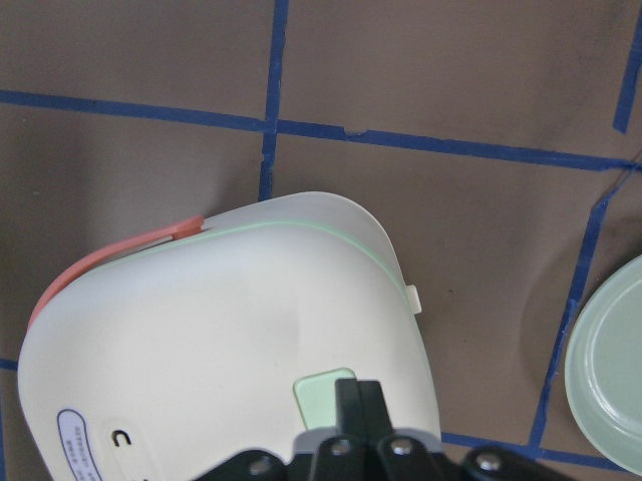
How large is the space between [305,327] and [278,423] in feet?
0.142

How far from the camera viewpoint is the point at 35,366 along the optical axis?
199 mm

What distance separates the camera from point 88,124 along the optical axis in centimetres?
36.0

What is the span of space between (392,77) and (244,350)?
0.228 meters

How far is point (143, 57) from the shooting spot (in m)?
0.343

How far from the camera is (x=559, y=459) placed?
386 mm

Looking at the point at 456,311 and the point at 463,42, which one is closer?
the point at 463,42

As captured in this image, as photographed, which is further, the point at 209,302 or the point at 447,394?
the point at 447,394

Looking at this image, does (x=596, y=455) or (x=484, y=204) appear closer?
(x=484, y=204)

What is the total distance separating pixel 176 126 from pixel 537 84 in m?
0.263

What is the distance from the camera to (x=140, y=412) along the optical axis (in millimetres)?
196

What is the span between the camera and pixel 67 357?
0.196m

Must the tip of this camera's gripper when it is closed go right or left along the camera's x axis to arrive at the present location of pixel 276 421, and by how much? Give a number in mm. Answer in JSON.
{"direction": "left", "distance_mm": 32}

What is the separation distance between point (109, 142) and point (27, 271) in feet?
0.464

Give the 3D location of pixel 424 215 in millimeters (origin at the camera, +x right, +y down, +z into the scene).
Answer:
(74, -16, 350)

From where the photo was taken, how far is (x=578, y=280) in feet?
1.145

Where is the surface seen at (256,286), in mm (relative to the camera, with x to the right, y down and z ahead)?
(-28, 19, 185)

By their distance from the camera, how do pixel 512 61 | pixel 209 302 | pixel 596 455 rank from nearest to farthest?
pixel 209 302, pixel 512 61, pixel 596 455

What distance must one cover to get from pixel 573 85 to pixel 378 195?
0.153 metres

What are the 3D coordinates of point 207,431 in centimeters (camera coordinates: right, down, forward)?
(-5.1, 8.2, 19.5)

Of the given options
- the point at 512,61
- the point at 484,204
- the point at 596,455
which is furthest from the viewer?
the point at 596,455

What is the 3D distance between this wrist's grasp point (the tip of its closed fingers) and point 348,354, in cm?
2.8

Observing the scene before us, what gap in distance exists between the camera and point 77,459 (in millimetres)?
206

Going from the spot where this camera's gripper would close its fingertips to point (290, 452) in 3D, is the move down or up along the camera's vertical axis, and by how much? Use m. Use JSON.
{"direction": "down", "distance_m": 0.030}

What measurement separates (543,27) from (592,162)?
100mm

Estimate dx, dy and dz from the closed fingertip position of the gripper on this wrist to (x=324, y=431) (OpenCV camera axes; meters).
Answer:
(-0.012, 0.018, 0.027)

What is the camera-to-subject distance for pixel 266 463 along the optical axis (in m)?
0.105
